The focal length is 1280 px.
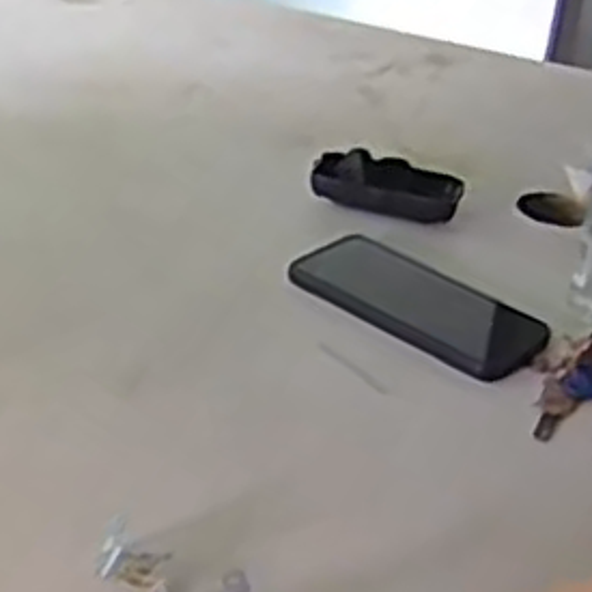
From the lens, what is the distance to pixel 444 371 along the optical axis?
80.0cm

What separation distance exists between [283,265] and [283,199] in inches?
4.81

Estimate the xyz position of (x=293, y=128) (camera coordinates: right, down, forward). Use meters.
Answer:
(-0.002, -0.152, 1.160)

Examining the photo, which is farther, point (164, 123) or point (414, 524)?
point (164, 123)

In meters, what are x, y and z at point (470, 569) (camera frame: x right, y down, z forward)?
(0.090, 0.141, 0.664)

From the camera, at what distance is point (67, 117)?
1.055 meters

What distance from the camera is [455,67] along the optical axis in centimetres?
132.0

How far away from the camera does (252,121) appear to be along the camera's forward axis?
1152mm

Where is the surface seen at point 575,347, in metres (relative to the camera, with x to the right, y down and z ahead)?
(0.180, 0.033, 0.828)

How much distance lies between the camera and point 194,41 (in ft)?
4.095

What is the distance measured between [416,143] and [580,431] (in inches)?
17.20

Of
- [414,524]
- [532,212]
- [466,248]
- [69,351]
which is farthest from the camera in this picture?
[532,212]

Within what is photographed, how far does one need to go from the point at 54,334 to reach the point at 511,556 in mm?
296

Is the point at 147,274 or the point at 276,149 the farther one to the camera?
the point at 276,149

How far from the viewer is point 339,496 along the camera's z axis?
2.203 ft

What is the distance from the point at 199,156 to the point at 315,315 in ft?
0.857

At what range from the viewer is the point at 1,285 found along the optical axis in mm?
814

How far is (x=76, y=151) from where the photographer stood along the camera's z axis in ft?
3.327

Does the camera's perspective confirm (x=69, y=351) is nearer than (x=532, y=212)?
Yes

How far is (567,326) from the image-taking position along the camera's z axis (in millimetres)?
862

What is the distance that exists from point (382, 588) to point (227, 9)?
0.851 meters

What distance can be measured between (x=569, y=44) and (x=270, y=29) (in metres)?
1.559

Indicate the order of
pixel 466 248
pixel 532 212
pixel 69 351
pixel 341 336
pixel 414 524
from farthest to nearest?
pixel 532 212 → pixel 466 248 → pixel 341 336 → pixel 69 351 → pixel 414 524
